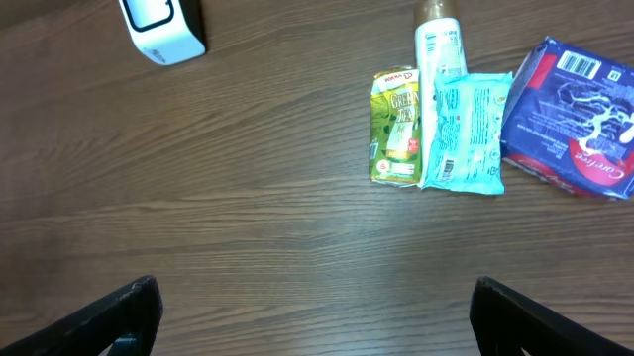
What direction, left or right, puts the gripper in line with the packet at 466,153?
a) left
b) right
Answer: b)
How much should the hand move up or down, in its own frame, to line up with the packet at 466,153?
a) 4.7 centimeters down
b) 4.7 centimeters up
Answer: a)
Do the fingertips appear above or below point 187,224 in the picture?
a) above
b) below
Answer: b)
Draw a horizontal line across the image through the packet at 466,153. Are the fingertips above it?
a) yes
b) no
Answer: b)
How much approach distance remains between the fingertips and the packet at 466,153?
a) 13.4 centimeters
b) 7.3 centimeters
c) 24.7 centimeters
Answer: c)
